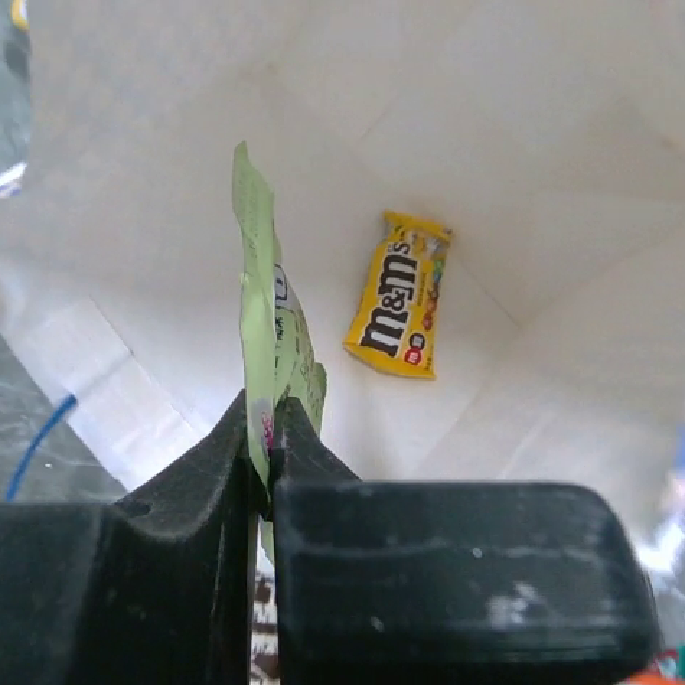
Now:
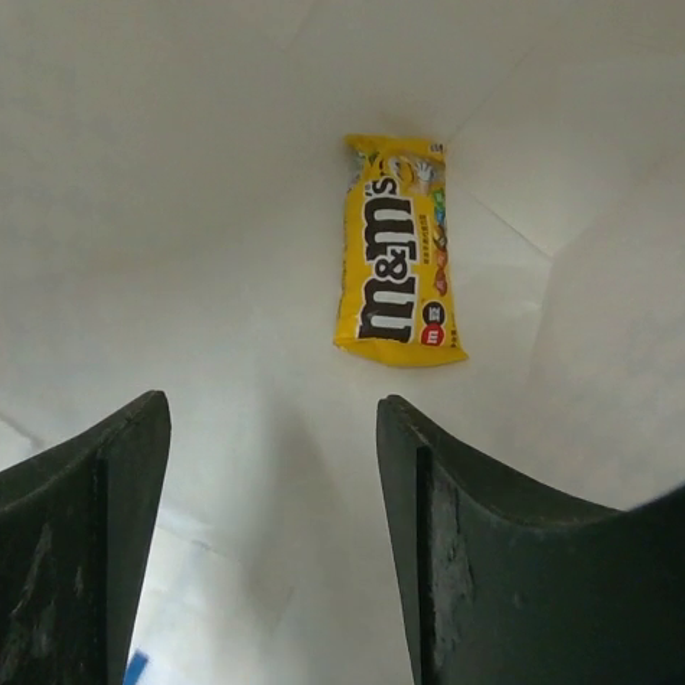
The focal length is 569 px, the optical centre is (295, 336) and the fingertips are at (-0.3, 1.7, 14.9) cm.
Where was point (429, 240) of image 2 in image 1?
[424, 290]
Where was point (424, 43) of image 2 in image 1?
[446, 161]
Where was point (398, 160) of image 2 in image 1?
[416, 233]
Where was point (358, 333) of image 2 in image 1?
[360, 341]
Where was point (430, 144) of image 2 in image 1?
[442, 228]
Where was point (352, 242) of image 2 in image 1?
[371, 281]
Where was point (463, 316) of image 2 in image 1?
[439, 352]
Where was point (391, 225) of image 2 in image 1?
[399, 274]
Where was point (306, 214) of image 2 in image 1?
[346, 256]
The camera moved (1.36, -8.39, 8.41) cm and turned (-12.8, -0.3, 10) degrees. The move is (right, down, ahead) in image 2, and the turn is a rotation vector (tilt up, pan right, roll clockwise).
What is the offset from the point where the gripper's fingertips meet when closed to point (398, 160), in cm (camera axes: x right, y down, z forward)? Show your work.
Same point in image 1: (416, 233)
Lens distortion: small
Without the rotation = (416, 233) rotated by (12.8, 0.3, -10) degrees = (395, 72)
Shift in y = 72 - 160 = -88 px
Pixels from centre = 72 - 336 = -264 px
Depth = (focal length * move down - pixels from centre * move ahead) / shift = (569 * (-8.39) - (-264) * 8.41) / (-88) = (-4773.91 - (-2220.24)) / (-88) = -2553.67 / (-88) = 29.0 cm
Right of the camera = (x - centre x) * depth / focal length = (398 - 295) * 29.0 / 569 = 5.2 cm
Down from the camera = (y - centre y) * depth / focal length = (160 - 336) * 29.0 / 569 = -9.0 cm
Offset = (right, down, depth) - fingertips = (5.2, -9.0, 29.0) - (-0.3, 1.7, 14.9) = (5.5, -10.7, 14.1) cm
Between the fingers? no
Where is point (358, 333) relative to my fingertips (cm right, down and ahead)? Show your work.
Same point in image 1: (360, 341)
Lens distortion: small
Without the rotation = (360, 341) rotated by (12.8, 0.3, -10) degrees = (353, 200)
Shift in y = 200 - 333 = -133 px
Pixels from centre = 200 - 336 = -136 px
Depth = (focal length * move down - pixels from centre * move ahead) / shift = (569 * (-8.39) - (-136) * 8.41) / (-133) = (-4773.91 - (-1143.76)) / (-133) = -3630.15 / (-133) = 27.3 cm
Right of the camera = (x - centre x) * depth / focal length = (358 - 295) * 27.3 / 569 = 3.0 cm
Down from the camera = (y - centre y) * depth / focal length = (333 - 336) * 27.3 / 569 = -0.1 cm
Offset = (right, down, depth) - fingertips = (3.0, -0.1, 27.3) - (-0.3, 1.7, 14.9) = (3.3, -1.8, 12.4) cm
Between the fingers? no
